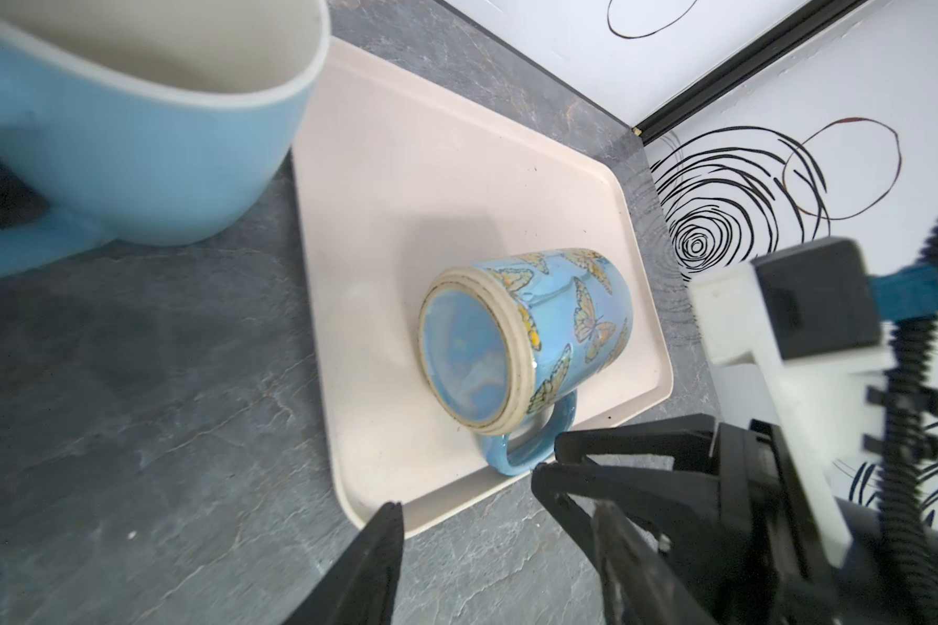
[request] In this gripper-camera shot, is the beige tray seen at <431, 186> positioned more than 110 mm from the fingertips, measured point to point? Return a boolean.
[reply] True
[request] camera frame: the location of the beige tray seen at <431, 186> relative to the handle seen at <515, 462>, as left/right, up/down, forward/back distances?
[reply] Left by 58 mm / up by 171 mm / forward by 31 mm.
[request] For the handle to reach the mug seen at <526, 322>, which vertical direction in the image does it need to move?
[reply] Up.
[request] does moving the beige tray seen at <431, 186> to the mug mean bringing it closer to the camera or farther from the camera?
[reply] Closer.
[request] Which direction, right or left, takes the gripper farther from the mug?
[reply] Left.
